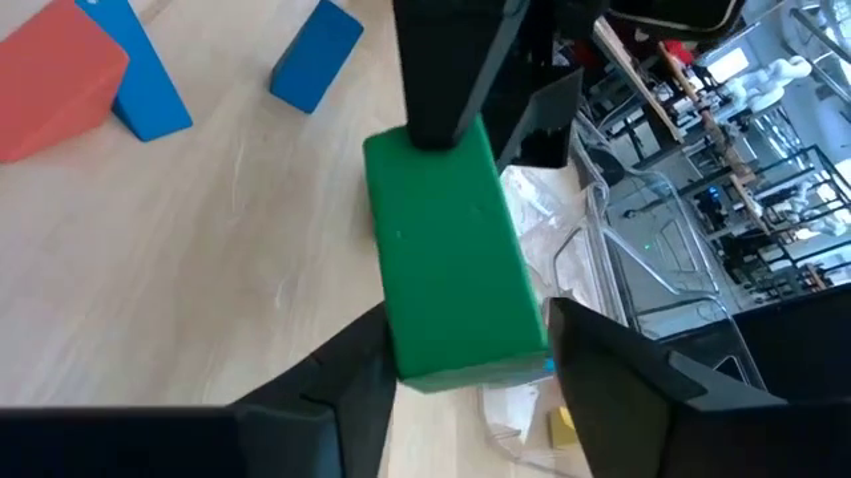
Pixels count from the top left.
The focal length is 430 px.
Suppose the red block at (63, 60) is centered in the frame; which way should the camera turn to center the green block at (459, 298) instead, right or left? Right.
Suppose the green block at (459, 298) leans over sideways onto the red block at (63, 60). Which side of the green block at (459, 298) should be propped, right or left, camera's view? Left.
